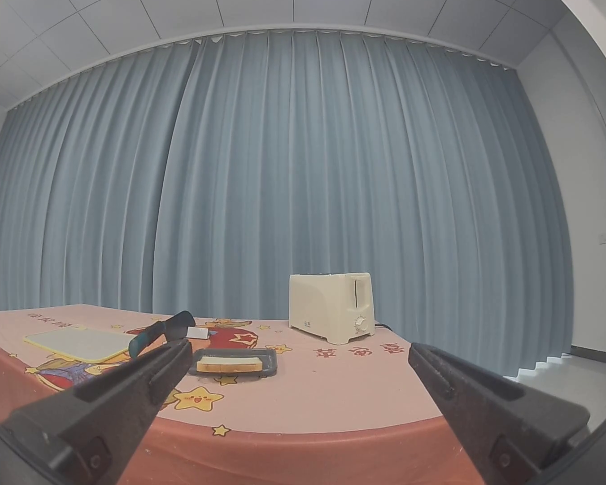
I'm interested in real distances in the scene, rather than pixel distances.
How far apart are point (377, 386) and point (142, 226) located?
4.924 feet

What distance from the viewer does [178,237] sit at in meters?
1.295

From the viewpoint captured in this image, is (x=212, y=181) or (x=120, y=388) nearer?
(x=120, y=388)

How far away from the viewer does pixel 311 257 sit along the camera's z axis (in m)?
1.295

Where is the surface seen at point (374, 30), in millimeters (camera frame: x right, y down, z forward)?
(619, -1808, 1489)

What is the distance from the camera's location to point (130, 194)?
1284 mm

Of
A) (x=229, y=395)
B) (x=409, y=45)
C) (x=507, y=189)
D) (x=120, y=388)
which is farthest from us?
(x=409, y=45)

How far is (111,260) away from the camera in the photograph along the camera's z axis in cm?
125.2

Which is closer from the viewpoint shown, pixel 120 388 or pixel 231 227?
pixel 120 388

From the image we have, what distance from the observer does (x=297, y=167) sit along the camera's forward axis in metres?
1.348

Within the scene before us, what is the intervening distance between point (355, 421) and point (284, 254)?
107.7 cm

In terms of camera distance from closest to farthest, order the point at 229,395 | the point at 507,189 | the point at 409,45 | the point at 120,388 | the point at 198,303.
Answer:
the point at 120,388 → the point at 229,395 → the point at 198,303 → the point at 507,189 → the point at 409,45

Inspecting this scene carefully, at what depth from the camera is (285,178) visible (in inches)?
52.88

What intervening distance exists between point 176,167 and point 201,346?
1.237 meters

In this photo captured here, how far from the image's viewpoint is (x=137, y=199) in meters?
1.291

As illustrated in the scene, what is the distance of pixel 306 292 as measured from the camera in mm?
625

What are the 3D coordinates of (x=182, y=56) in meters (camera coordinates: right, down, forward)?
(-1.008, -1.543, 1.458)

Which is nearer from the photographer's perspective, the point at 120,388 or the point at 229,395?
the point at 120,388

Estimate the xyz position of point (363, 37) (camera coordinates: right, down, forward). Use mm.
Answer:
(518, -1731, 1509)

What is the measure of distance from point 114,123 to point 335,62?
1.790 m

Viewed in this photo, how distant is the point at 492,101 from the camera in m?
1.489

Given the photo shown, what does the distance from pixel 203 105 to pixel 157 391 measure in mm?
1780

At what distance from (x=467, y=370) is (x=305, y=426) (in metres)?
0.233
